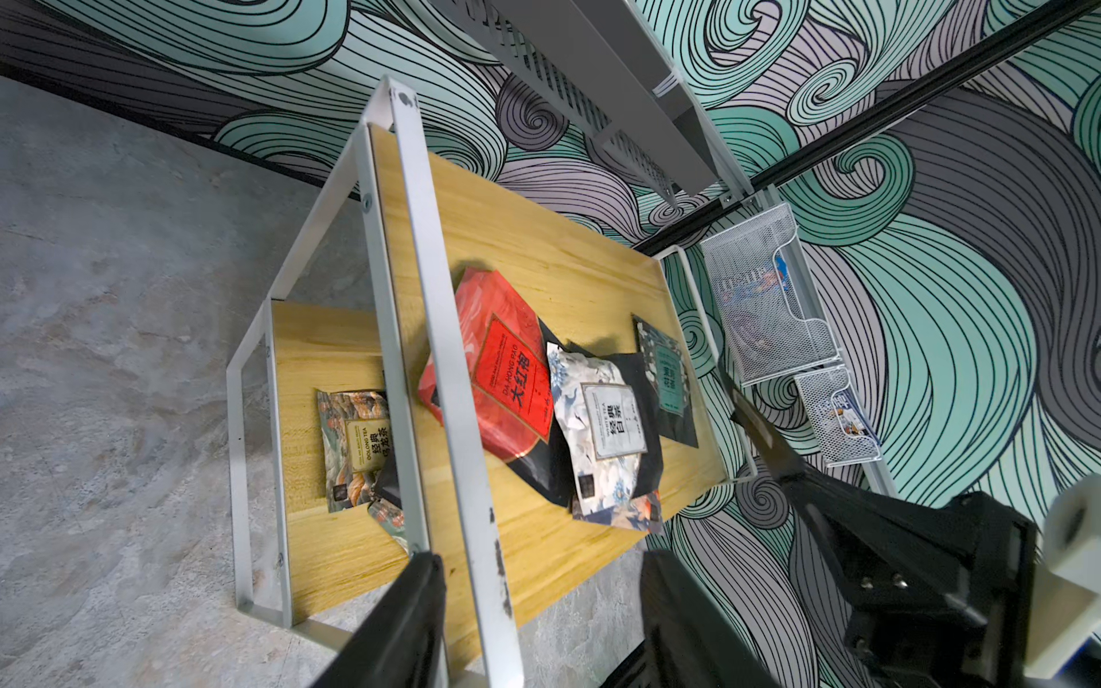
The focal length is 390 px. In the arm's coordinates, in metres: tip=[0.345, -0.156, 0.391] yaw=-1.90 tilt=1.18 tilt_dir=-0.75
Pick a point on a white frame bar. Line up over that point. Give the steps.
White frame bar: at (491, 589)
Spot straight below the gripper: (479, 573)
Error right in the picture ~ 0.004 m
Error up in the picture ~ -0.004 m
Picture right, in the arm's axes = (cos(yaw), sin(yaw)) = (cos(-1.90), sin(-1.90)) = (-0.323, -0.946)
Picture up, in the arm's axes = (-sin(yaw), cos(yaw)) = (0.946, -0.323)
Move = error right * picture right + error up * picture up = 0.004 * (-0.323, -0.946) + (-0.004) * (0.946, -0.323) = (-0.005, -0.002) m
Target = tip + move = (0.345, -0.156) + (-0.005, -0.002) = (0.340, -0.158) m
Length of the move = sqrt((-0.005)**2 + (-0.002)**2) = 0.005 m
Lined up to begin with (within 0.02 m)? 0.005 < 0.02, so yes
